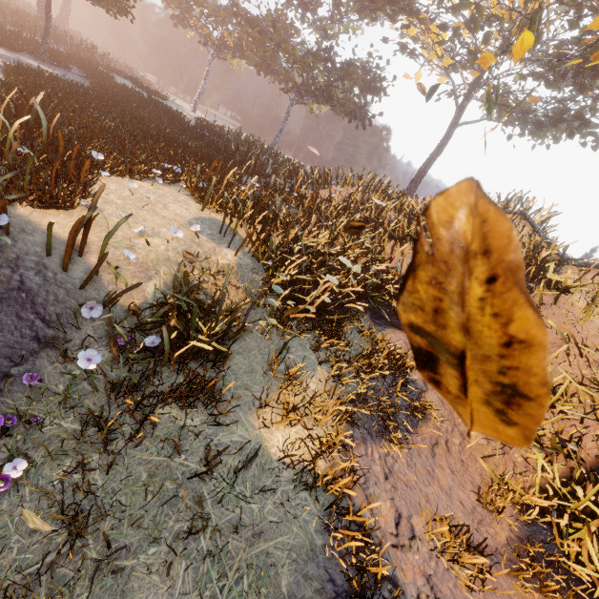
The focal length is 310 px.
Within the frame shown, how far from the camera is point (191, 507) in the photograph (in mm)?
3270

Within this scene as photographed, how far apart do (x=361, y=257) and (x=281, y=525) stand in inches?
302

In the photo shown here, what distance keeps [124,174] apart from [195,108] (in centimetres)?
3769

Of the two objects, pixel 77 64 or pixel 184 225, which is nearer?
pixel 184 225

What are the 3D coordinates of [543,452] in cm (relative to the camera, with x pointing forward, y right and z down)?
(586, 468, 294)

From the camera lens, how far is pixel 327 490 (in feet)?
13.2

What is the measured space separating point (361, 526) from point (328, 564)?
23.8 inches

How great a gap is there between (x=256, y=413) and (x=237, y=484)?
110 centimetres

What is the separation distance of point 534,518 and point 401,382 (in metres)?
3.08

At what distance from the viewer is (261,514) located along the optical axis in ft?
11.4

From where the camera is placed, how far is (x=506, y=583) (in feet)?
15.2

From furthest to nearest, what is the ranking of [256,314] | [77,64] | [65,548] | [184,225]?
1. [77,64]
2. [184,225]
3. [256,314]
4. [65,548]

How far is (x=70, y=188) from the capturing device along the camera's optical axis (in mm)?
6173

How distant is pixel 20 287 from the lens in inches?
150

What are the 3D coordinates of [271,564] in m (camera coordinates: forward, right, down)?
(3.14, -0.29, 2.71)

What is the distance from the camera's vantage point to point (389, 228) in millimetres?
12025

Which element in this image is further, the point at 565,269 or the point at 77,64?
the point at 77,64

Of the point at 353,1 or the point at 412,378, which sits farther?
the point at 353,1

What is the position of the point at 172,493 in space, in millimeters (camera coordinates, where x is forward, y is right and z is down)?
(3309, -1372, 2092)

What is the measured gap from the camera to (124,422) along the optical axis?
144 inches

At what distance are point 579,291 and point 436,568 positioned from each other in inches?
395

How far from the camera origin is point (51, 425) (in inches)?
133

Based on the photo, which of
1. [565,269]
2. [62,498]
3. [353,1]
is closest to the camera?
[62,498]
